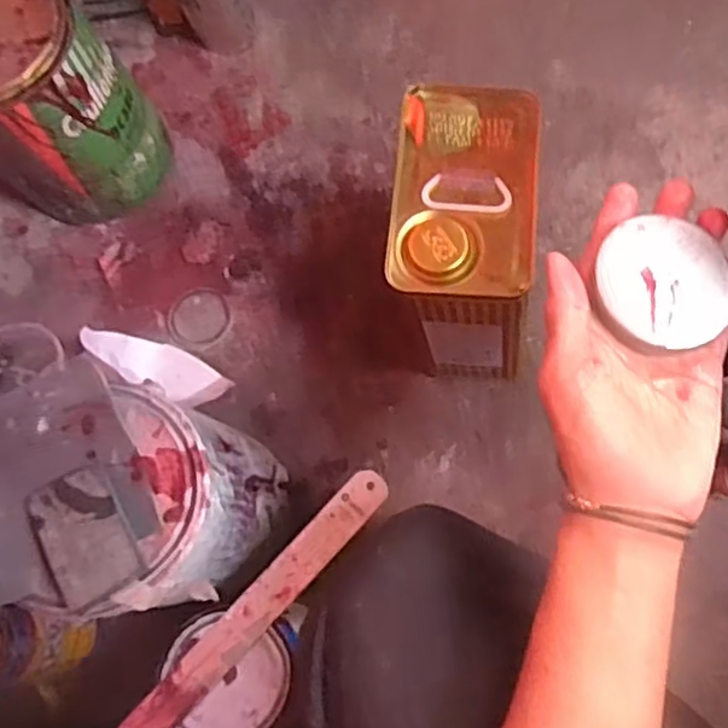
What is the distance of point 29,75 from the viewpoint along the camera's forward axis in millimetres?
675

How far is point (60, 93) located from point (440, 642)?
57.3 cm

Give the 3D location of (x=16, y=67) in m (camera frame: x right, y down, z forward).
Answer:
(-0.282, -0.252, 0.685)

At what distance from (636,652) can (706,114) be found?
662 millimetres

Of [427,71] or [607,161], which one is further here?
[427,71]

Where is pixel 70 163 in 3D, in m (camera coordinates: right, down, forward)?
(-0.267, -0.192, 0.760)

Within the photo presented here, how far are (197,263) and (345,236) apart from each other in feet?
0.524

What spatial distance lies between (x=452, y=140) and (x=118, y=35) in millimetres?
587

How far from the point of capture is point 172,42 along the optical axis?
3.052 ft

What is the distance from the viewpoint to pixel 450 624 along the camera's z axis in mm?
416

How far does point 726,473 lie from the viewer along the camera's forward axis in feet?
2.035

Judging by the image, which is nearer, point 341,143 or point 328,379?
point 328,379

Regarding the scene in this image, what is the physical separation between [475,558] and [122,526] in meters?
0.242

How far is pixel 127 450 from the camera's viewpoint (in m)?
0.561

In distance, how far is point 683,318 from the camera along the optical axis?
0.339 m

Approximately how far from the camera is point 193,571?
568 mm

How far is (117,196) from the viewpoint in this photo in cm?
82.0

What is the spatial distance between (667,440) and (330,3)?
77.4cm

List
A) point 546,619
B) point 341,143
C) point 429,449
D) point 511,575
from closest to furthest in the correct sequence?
1. point 546,619
2. point 511,575
3. point 429,449
4. point 341,143

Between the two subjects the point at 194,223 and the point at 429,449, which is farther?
the point at 194,223

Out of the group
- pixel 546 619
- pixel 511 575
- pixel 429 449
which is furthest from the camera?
pixel 429 449

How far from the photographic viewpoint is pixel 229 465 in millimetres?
598

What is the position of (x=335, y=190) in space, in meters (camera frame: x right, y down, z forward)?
(-0.023, -0.193, 0.820)
